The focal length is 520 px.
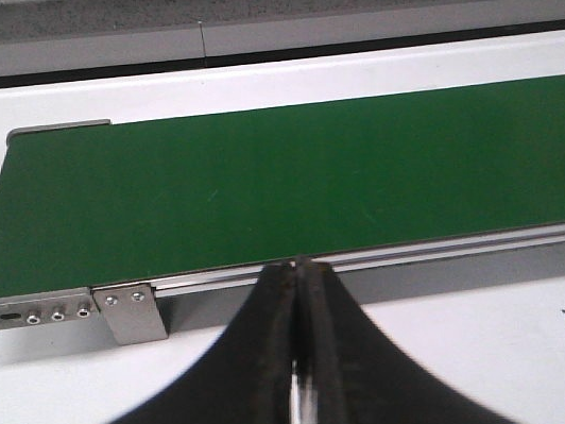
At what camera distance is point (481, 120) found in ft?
1.32

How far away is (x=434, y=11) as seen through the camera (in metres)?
0.56

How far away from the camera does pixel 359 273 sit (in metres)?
0.40

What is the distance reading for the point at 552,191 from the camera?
35.3 cm

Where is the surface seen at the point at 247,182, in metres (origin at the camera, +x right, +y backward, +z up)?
(-0.024, -0.368, 0.021)

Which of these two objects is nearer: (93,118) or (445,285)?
(445,285)

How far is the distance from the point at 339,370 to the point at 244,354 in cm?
1.5

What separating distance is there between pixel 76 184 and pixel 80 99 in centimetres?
20.7

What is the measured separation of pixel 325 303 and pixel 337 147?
11.95 inches

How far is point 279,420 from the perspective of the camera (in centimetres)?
6.9

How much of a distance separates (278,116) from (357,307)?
33.3 centimetres

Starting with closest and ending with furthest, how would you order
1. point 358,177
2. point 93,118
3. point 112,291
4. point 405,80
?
point 112,291, point 358,177, point 93,118, point 405,80

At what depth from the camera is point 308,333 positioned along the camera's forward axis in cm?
9.7

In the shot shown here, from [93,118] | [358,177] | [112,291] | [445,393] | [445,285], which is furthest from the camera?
[93,118]

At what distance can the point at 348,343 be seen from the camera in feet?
0.26

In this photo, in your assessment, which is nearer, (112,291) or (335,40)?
(112,291)

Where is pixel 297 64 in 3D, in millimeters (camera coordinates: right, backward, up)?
(17, -577, 166)

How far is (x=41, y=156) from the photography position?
0.39 meters

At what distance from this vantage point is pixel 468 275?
0.40 m

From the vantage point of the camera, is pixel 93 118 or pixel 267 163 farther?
pixel 93 118

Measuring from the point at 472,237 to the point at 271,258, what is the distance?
13.0 cm

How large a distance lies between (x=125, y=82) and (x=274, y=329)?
0.53 metres

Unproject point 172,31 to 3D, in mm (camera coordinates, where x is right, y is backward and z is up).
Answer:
(-115, -541, 190)
